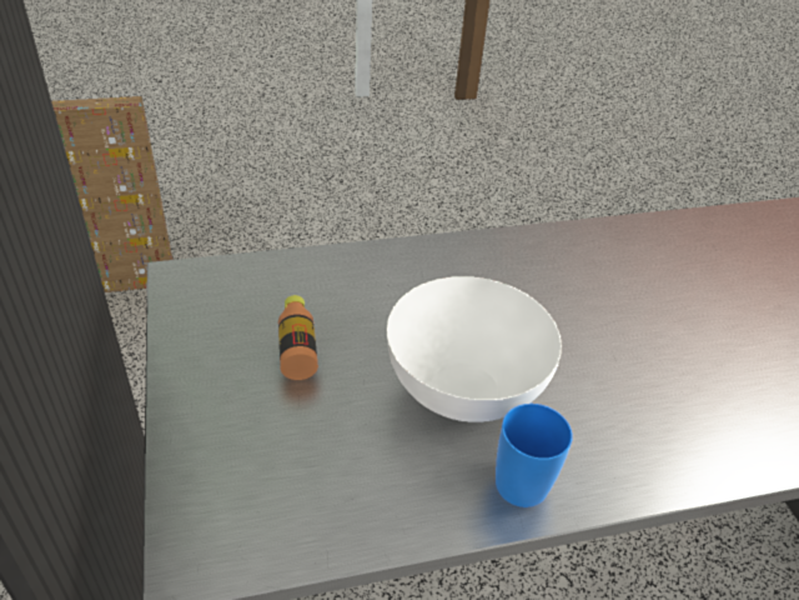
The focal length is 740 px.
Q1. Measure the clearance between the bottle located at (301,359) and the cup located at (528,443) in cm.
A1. 27.7

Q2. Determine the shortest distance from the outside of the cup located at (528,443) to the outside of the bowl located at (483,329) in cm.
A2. 1.0

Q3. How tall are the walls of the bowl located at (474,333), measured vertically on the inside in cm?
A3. 11.0

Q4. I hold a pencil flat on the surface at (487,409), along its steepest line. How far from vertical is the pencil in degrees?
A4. 10

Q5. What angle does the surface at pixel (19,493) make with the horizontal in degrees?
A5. 90

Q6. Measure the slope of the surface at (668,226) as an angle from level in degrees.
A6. 0

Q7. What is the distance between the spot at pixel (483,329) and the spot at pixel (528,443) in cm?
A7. 20.3

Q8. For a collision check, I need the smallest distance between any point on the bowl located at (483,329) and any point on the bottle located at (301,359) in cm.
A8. 10.7

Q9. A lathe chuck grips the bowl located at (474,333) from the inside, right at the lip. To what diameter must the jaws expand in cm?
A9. 22.5

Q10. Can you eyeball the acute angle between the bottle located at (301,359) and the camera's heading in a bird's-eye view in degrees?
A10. 12

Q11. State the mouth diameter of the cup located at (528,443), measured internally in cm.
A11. 7.8

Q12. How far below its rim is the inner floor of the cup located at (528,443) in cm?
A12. 10.4

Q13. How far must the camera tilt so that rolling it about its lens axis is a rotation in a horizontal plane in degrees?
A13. 48

